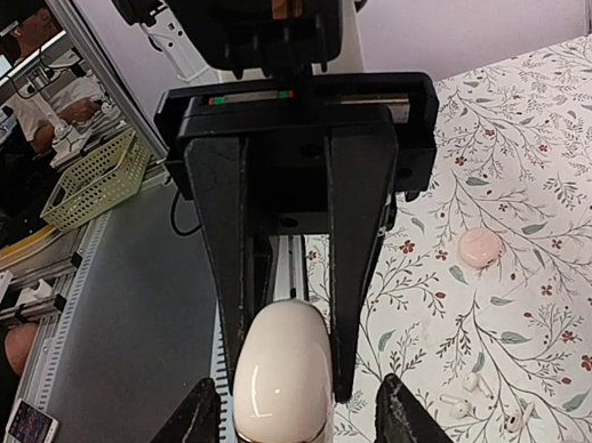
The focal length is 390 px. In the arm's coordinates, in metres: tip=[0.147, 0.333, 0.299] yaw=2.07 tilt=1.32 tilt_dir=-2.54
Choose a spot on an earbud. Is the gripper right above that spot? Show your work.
Earbud: at (474, 381)
Spot straight below the gripper: (296, 393)
Offset right in the picture: about 0.067 m
Offset up in the picture: about 0.084 m
Picture right, in the arm's axes = (cos(yaw), sin(yaw)) = (cos(2.07), sin(2.07)) = (-0.479, 0.878)
Picture up, in the arm's axes = (-sin(yaw), cos(yaw)) = (-0.878, -0.479)
Move = offset right * picture right + offset up * picture up = 0.067 * (-0.479, 0.878) + 0.084 * (-0.878, -0.479) = (-0.106, 0.019) m
Goal = tip + move = (0.147, 0.333) + (-0.106, 0.019) = (0.041, 0.352) m
Distance to move = sqrt((-0.106)^2 + 0.019^2) = 0.108 m
Lined up (within 0.02 m)? 0.108 >= 0.02, so no
